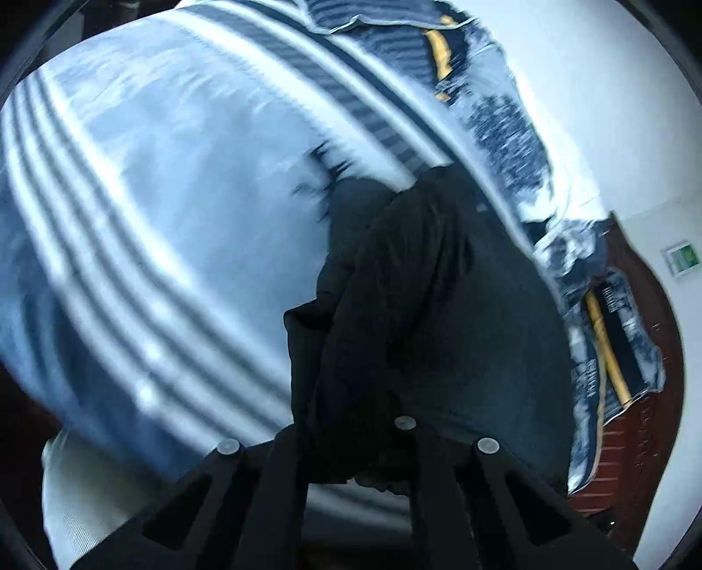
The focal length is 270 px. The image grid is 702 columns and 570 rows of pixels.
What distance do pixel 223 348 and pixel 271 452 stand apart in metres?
0.126

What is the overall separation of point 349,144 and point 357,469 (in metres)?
0.344

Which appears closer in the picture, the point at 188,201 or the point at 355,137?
the point at 188,201

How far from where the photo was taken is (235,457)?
0.208 feet

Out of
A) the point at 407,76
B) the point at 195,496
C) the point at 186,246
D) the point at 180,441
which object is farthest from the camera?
the point at 407,76

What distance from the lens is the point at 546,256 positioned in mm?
653

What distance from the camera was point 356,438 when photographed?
86 mm

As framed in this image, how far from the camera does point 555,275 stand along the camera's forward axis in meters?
0.683

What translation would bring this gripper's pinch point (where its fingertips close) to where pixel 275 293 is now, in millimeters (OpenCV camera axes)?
(-60, -39, 76)

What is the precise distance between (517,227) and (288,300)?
2.182 feet

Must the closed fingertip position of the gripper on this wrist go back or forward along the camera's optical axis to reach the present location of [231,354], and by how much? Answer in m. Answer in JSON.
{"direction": "forward", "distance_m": 0.047}

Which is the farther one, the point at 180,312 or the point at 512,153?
the point at 512,153

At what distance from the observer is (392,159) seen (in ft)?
1.143

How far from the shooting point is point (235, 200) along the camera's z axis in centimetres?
20.8

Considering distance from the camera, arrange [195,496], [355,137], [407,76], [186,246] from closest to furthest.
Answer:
[195,496] → [186,246] → [355,137] → [407,76]

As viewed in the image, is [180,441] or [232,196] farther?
[232,196]

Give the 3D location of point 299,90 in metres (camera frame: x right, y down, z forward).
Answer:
(-0.073, -0.297, 0.290)

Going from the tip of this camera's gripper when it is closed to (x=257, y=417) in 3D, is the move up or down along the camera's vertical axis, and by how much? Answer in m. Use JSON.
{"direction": "down", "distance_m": 0.052}

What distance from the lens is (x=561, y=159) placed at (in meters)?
0.558

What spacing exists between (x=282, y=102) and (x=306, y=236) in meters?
0.201

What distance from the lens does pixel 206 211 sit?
19.2 centimetres

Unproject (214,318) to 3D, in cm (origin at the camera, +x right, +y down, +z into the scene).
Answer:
(-9.9, 1.3, 17.7)

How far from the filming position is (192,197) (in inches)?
7.37

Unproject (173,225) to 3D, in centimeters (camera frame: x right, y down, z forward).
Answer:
(-14.1, -5.9, 17.3)

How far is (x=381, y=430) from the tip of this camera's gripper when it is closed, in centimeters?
4.6

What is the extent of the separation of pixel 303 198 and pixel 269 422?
20.2cm
